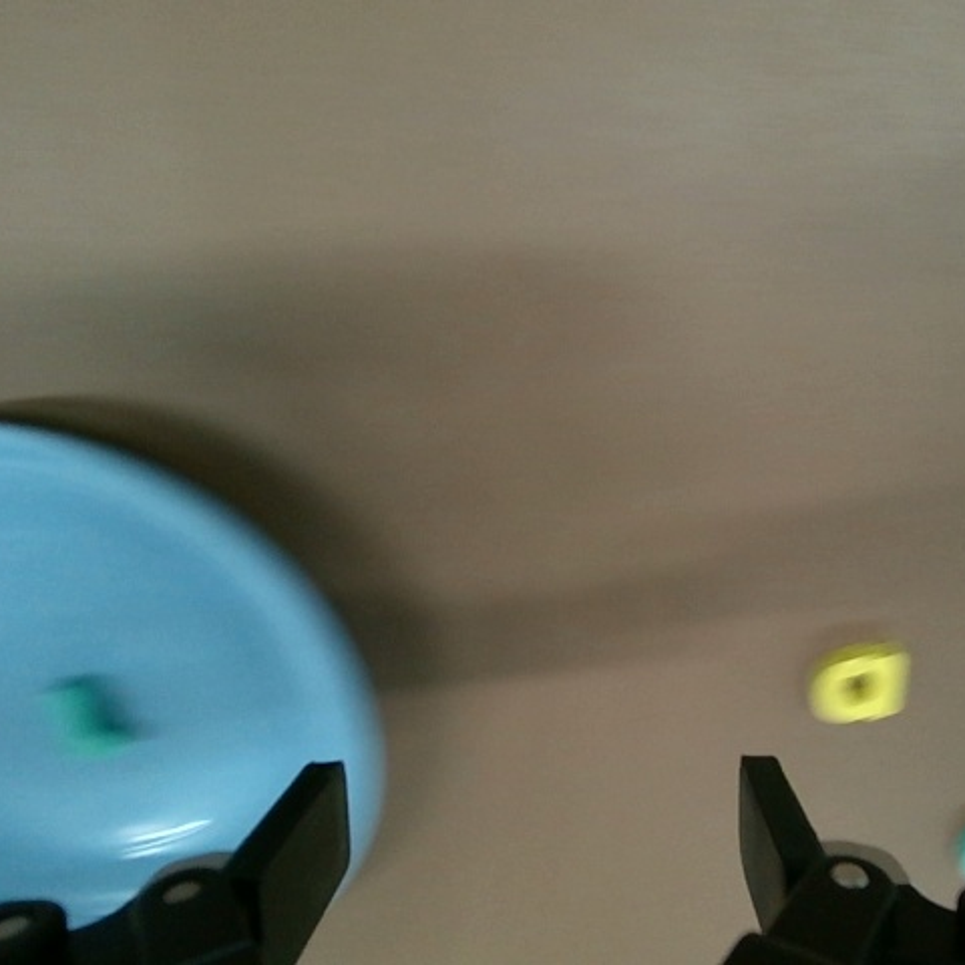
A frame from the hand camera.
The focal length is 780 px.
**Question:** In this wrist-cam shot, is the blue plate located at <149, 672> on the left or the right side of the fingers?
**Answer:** left

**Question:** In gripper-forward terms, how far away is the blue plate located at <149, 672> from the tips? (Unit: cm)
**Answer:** 7.4

